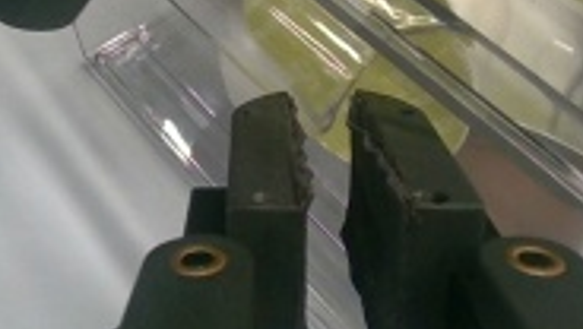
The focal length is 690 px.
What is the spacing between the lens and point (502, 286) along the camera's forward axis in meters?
0.066

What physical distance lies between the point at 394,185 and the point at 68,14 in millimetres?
70

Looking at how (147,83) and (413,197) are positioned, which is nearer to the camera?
(413,197)

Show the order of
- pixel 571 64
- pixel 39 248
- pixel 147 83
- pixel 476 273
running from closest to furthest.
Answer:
pixel 476 273 < pixel 571 64 < pixel 39 248 < pixel 147 83

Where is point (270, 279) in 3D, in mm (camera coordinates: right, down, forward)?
(-2, 12, 73)

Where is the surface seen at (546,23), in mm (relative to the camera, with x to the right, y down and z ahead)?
(51, -28, 138)

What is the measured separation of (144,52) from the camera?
221 millimetres

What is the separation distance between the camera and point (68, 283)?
7.15 inches

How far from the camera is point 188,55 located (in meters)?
0.221

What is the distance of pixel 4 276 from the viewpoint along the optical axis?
0.596 ft

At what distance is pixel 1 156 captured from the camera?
0.656 feet

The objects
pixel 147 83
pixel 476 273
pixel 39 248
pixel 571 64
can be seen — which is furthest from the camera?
pixel 147 83

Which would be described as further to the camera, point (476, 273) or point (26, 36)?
point (26, 36)

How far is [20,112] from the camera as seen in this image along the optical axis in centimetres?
20.8

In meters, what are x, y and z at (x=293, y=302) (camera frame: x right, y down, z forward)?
(0.000, 0.014, 0.073)

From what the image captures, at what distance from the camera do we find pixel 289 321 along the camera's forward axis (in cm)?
7.4

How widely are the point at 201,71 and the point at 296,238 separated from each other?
154mm

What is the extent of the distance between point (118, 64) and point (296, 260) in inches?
6.36

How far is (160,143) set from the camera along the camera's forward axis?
0.670ft

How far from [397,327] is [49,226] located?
0.137 meters

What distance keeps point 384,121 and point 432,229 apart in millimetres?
22

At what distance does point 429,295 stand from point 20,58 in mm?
183

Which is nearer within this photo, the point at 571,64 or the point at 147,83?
the point at 571,64
